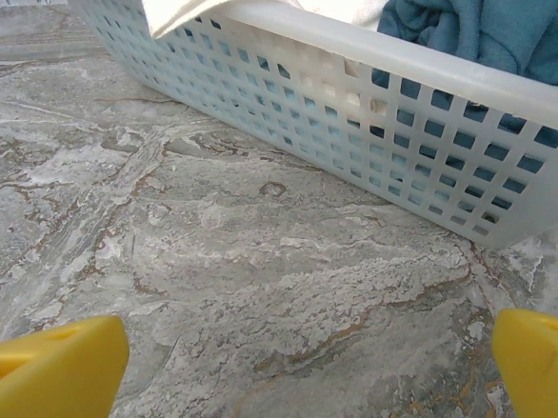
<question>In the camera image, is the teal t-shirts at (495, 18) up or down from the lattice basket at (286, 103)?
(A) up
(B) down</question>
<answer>A</answer>
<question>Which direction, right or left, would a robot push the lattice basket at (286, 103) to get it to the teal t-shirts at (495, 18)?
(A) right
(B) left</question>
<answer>A</answer>
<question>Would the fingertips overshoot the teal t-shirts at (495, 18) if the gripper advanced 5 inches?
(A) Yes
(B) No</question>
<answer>A</answer>
